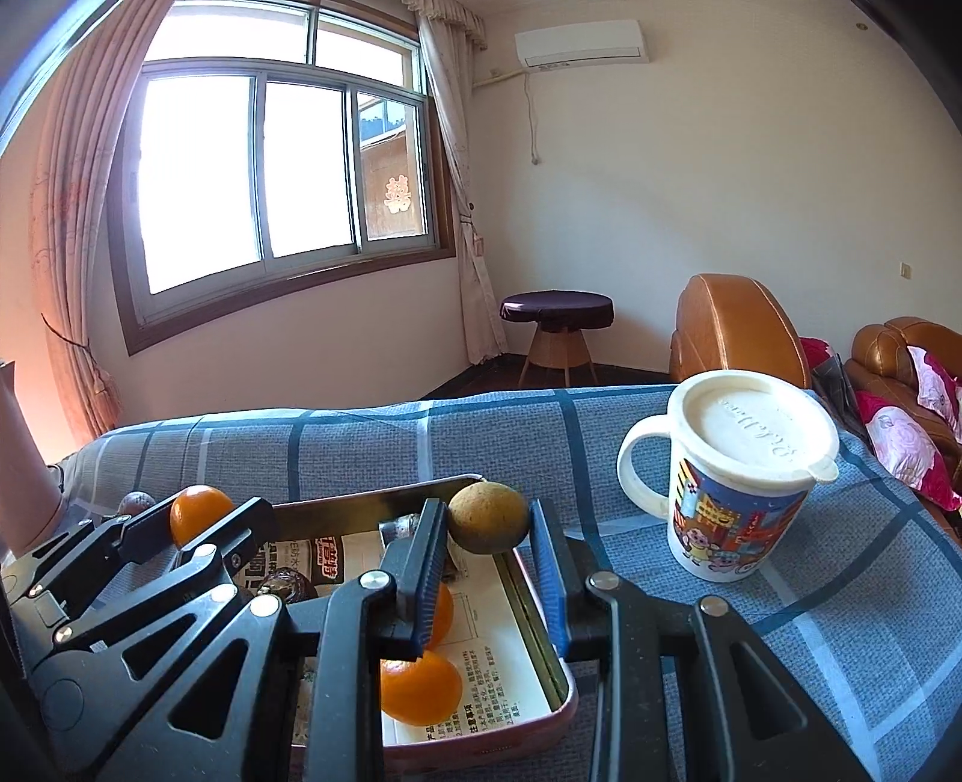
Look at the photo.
[request] Which side edge, left or right, could the lidded cartoon mug seen at (x=740, y=475) reach only after the longer sideways trip?
[reply] Left
[request] Pushing the lidded cartoon mug seen at (x=740, y=475) away from the small brown fruit seen at (x=489, y=525): right or left, camera view?
[reply] Right
